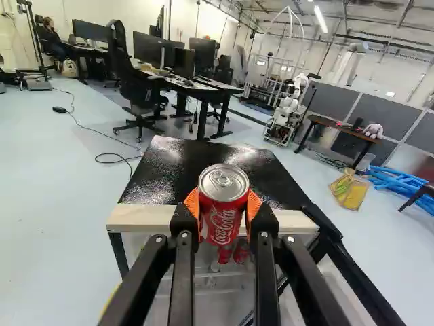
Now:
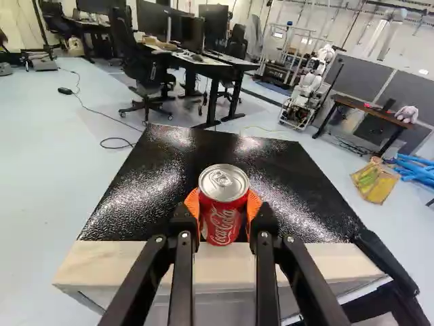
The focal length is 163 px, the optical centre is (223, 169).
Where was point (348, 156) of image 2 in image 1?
[327, 169]
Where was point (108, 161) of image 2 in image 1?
[103, 175]
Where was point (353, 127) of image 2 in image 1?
[329, 143]
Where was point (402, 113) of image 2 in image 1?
[369, 129]
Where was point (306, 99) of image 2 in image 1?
[286, 119]
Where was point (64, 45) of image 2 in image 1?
[58, 66]
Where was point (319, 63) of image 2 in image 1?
[295, 89]
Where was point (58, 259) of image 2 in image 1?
[54, 265]
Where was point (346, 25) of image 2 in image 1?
[320, 55]
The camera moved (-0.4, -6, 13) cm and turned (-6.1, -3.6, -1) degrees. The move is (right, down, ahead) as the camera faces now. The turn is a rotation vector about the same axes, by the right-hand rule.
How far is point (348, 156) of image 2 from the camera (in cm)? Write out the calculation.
In image 1: (327, 169)
Lens distortion: small
Without the rotation = (327, 169) rotated by (6.1, 3.6, 1) degrees = (343, 153)
Disparity in x = 343 - 348 = -5 px, too small to triangulate
Depth by eye ~ 240.8 cm
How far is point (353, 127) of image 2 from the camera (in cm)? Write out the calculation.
In image 1: (329, 143)
Lens distortion: small
Without the rotation = (329, 143) rotated by (6.1, 3.6, 1) degrees = (348, 125)
Disparity in x = 348 - 353 = -5 px, too small to triangulate
Depth by eye ~ 269.3 cm
